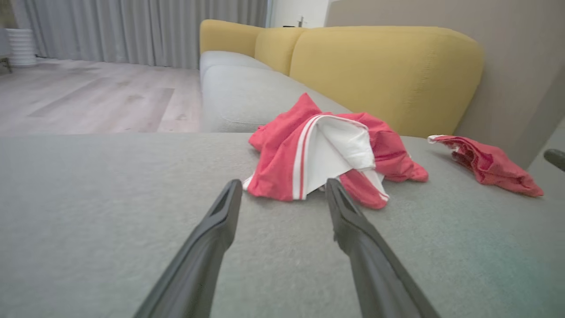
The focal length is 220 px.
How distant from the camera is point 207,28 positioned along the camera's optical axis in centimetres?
230.8

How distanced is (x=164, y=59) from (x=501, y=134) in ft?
11.711

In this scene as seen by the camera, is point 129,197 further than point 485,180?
No

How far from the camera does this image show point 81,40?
2551 mm

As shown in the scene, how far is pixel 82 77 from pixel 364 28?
2489 mm

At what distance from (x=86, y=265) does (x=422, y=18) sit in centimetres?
132.0

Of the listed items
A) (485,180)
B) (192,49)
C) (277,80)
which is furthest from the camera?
(192,49)

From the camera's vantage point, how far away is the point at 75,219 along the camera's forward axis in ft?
0.596

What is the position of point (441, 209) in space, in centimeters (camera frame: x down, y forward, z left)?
(5.4, 27.8, -20.9)

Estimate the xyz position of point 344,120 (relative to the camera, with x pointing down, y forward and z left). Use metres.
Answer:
(-0.053, 0.240, -0.069)

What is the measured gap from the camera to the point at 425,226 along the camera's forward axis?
24.4 centimetres

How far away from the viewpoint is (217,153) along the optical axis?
1.034 feet

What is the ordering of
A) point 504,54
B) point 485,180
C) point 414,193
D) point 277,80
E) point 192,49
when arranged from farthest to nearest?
point 192,49
point 277,80
point 504,54
point 485,180
point 414,193

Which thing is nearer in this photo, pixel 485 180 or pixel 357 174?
pixel 357 174

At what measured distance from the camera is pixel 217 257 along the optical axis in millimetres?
74

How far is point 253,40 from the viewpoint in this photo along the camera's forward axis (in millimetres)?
2418

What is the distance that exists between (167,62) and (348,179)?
3557 mm

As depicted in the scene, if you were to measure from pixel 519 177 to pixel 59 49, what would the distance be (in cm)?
413.1

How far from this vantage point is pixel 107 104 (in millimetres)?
1447

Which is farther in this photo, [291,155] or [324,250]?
[291,155]

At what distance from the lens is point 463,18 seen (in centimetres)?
76.5

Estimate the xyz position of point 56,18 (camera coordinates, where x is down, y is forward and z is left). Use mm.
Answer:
(-1793, 2363, 2697)

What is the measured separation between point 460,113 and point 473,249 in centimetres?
73.6
